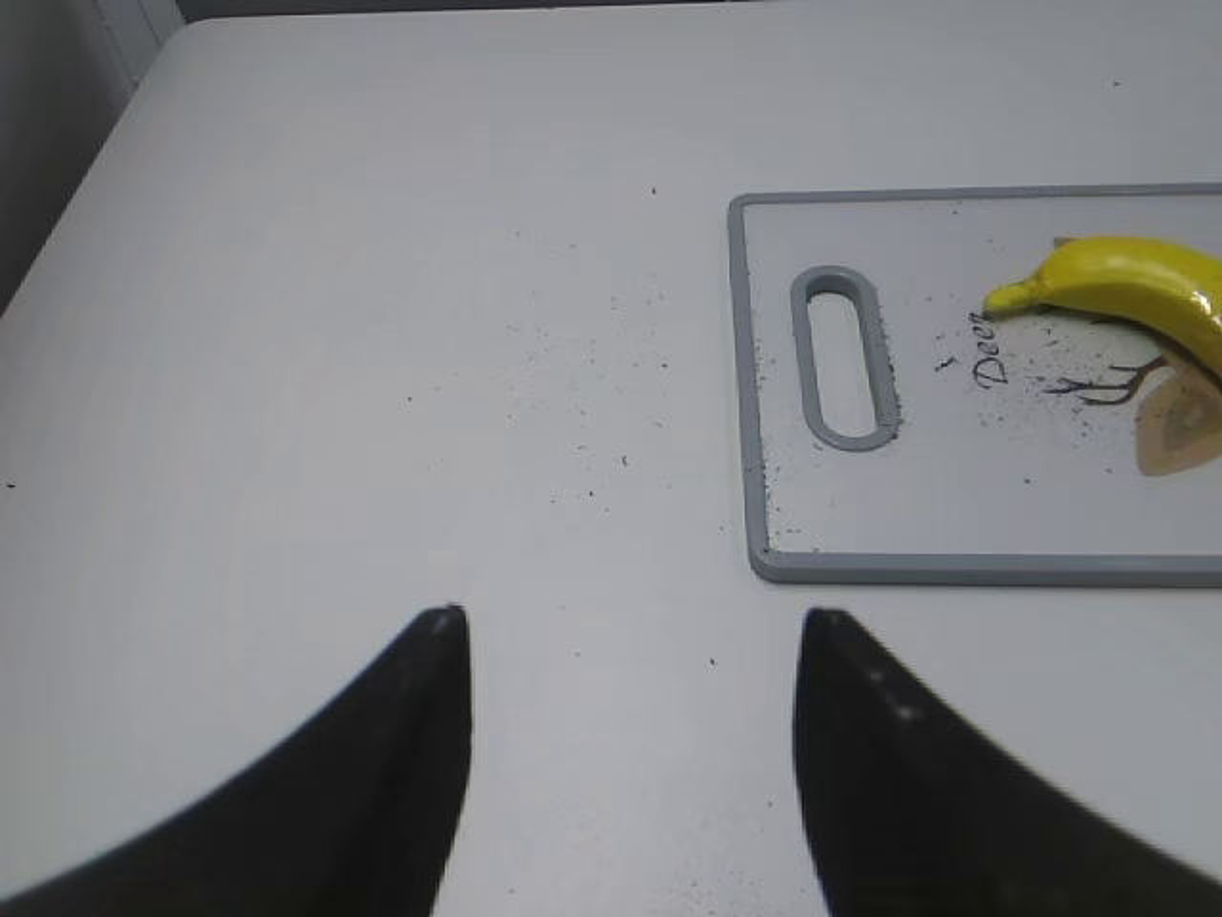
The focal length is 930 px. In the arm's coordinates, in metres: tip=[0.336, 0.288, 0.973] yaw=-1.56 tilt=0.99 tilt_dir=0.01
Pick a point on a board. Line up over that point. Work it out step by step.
Board: pixel (764, 383)
Spot straight below the gripper: below the image
Error right in the image ≈ 0.063 m
Error up in the image ≈ 0.221 m
Image right, in the arm's axes = (cos(yaw), sin(yaw)) = (cos(-1.56), sin(-1.56)) = (0.011, -1.000)
Image up, in the arm's axes = (-sin(yaw), cos(yaw)) = (1.000, 0.011)
Move = error right × image right + error up × image up = 0.063 × (0.011, -1.000) + 0.221 × (1.000, 0.011) = (0.222, -0.061) m
New position = tip + move = (0.336, 0.288) + (0.222, -0.061) = (0.558, 0.227) m
Distance to move = √(0.222² + (-0.061)²) = 0.230 m
Lined up to begin with (within 0.02 m)? 0.230 ≥ 0.02, so no
